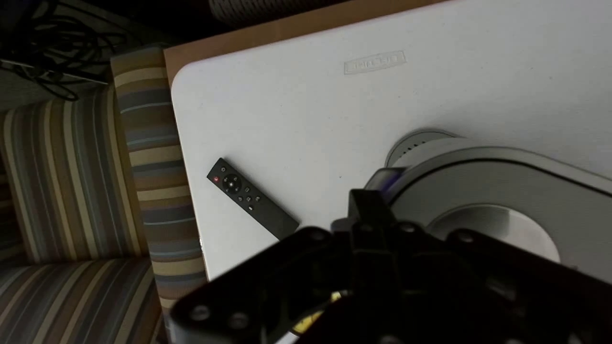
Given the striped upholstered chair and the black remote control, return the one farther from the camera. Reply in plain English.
The striped upholstered chair is further away.
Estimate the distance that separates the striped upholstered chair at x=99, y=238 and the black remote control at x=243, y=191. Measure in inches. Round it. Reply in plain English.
Close to 25 inches.
